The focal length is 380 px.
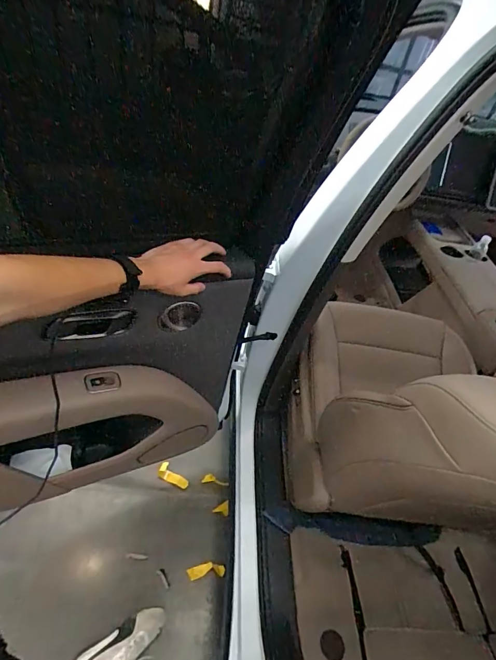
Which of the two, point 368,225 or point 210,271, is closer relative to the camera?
point 210,271

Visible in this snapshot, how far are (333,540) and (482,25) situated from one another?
1239 millimetres

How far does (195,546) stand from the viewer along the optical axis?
4.386ft

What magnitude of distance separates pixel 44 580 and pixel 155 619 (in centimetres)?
37.6

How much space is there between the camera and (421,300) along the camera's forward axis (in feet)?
5.261

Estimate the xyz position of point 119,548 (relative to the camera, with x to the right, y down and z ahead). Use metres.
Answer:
(-0.440, 0.751, 1.306)

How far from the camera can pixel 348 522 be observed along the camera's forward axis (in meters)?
1.102

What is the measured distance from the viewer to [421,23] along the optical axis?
82.9 cm

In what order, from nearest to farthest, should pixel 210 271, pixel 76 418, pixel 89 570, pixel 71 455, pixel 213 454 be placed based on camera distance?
pixel 210 271
pixel 76 418
pixel 71 455
pixel 89 570
pixel 213 454

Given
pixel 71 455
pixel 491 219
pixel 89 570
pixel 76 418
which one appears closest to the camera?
pixel 76 418

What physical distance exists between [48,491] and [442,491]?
102.9 centimetres

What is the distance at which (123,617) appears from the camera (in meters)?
1.151

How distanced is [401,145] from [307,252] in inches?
11.08

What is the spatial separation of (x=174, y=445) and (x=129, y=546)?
57.3 cm

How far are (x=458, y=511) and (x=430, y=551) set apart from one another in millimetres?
176

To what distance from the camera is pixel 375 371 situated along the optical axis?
117.8cm

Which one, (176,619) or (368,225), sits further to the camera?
(176,619)

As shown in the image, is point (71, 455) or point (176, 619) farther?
point (176, 619)

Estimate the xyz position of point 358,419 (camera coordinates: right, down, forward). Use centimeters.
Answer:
(32.3, 26.3, 111.1)

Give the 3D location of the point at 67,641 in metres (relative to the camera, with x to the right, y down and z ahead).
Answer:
(-0.511, 0.880, 1.076)

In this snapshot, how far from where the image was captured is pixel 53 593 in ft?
3.849

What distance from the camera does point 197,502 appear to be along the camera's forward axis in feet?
4.713

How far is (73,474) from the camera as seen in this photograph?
946mm
